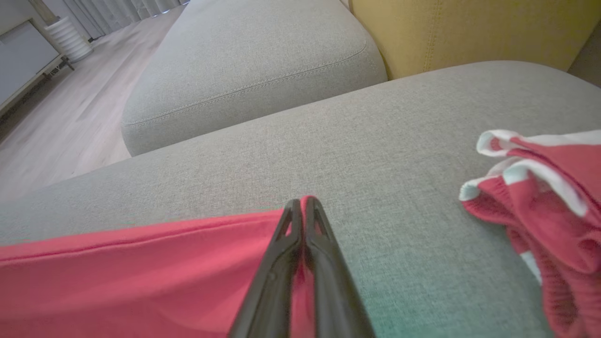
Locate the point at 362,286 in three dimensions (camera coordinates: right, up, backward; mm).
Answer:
(37, -58, -135)

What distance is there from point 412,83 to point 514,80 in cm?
10.2

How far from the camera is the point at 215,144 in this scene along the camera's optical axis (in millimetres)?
269

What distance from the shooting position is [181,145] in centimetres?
29.9

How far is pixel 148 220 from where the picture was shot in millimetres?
204

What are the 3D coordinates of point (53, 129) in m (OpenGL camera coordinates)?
(-1.587, 0.371, -1.409)

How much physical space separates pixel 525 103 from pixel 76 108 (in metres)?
2.24

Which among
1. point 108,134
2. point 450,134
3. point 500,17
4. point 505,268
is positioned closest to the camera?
point 505,268

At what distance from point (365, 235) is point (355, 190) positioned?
3.8 cm

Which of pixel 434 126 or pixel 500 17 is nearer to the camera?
pixel 434 126

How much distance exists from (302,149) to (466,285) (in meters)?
0.16

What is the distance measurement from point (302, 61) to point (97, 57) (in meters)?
2.97

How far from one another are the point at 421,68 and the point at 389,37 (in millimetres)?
95

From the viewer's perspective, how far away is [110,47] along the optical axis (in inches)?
92.86

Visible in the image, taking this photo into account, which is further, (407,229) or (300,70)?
(300,70)

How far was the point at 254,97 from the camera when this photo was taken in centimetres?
41.7

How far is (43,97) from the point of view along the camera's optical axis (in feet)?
6.23

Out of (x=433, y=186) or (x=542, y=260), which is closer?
(x=542, y=260)

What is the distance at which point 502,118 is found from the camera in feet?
0.64

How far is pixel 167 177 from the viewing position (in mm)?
240

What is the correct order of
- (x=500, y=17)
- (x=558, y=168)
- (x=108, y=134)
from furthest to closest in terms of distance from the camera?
(x=108, y=134), (x=500, y=17), (x=558, y=168)

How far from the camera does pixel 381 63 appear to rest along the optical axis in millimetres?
431

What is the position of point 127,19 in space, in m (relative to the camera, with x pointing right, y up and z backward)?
(-2.227, 2.156, -2.840)
